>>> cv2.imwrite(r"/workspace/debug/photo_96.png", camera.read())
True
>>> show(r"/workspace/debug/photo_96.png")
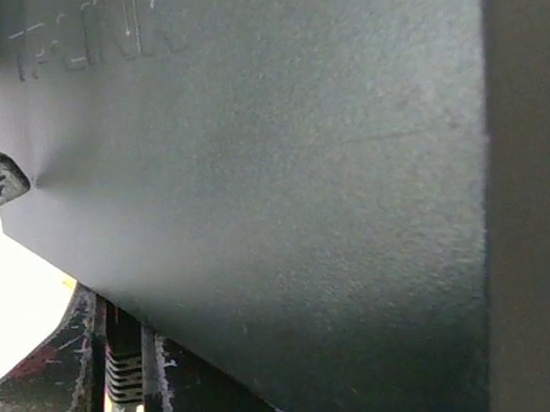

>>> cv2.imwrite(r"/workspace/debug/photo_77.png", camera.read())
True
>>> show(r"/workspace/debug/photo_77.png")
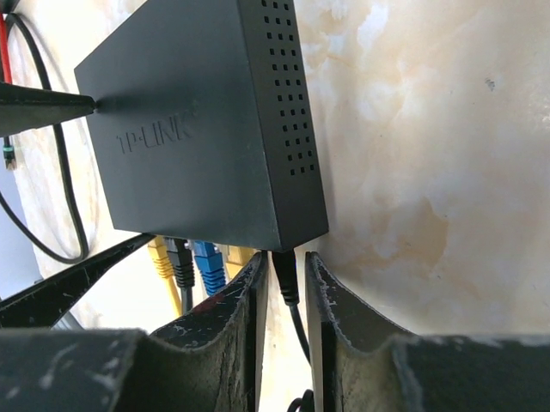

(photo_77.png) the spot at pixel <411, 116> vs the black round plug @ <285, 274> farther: the black round plug @ <285, 274>
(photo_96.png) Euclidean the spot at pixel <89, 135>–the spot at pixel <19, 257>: 7.1 inches
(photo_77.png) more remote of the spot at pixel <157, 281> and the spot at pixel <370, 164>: the spot at pixel <157, 281>
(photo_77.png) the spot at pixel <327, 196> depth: 5.4 inches
